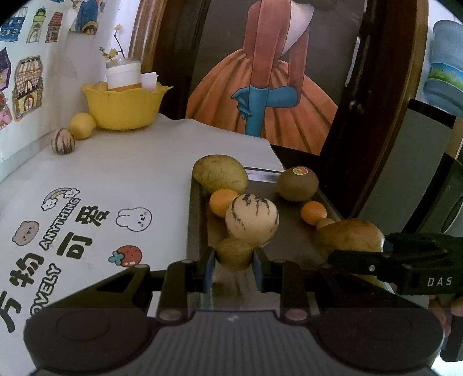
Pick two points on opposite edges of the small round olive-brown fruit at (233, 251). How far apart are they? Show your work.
Physical size ≈ 2.2 cm
Edges: (229, 270), (237, 238)
Size in pixels = √((237 - 229)² + (270 - 238)²) = 33 px
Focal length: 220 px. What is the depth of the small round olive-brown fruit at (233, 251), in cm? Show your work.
Depth = focal length · physical size / size in pixels = 220 · 2.2 / 33 = 14.7 cm
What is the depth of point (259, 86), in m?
0.716
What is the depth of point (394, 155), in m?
0.604
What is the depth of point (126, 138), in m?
0.384
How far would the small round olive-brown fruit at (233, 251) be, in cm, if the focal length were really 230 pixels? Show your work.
Depth = focal length · physical size / size in pixels = 230 · 2.2 / 33 = 15.3 cm
